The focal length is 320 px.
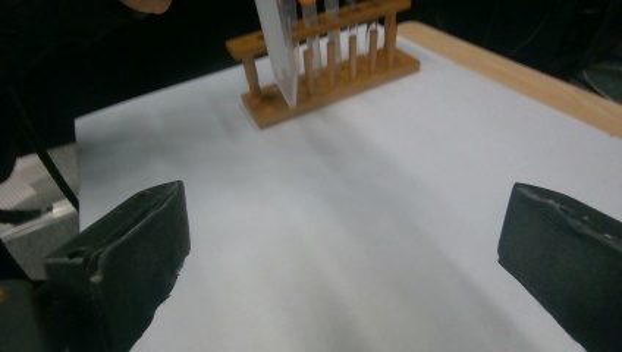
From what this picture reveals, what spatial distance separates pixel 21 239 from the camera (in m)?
1.159

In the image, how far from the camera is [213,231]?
286mm

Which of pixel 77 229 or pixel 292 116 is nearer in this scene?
pixel 292 116

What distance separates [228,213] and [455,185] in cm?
21.3

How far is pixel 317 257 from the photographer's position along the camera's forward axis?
10.13 inches

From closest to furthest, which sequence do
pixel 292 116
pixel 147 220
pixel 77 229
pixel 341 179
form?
1. pixel 147 220
2. pixel 341 179
3. pixel 292 116
4. pixel 77 229

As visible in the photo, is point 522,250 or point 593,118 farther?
point 593,118

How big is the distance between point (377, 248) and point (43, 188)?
5.211 feet

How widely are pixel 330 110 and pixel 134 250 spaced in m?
0.353

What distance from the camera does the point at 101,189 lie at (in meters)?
0.338

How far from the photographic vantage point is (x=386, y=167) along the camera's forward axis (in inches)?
12.61

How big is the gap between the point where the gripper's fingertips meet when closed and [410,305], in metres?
0.153

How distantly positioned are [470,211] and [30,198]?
1.633 m

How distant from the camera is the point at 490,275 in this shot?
0.234 metres

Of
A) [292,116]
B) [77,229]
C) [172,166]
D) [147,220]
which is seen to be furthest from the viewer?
[77,229]

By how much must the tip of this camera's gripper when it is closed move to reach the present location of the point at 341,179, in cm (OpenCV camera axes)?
(2.1, -0.2, 20.3)

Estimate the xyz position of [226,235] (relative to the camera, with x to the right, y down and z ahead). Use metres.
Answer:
(-0.074, 0.053, 0.281)

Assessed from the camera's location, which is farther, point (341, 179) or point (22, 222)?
point (22, 222)

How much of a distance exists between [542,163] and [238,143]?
1.033ft

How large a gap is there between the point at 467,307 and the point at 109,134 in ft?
1.448

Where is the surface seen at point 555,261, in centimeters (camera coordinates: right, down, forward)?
(5.4, 1.9, 7.0)

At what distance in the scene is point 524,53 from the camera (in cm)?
133.0

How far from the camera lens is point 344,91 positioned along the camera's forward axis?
1.334ft

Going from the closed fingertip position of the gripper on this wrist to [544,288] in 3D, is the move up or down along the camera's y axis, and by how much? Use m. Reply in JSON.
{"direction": "down", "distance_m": 0.020}

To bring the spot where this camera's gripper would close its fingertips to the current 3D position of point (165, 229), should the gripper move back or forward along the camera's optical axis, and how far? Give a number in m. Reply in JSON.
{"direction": "back", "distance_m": 0.037}

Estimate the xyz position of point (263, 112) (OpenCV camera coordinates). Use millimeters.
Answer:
(-57, -77, 387)

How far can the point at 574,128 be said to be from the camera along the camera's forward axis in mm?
334
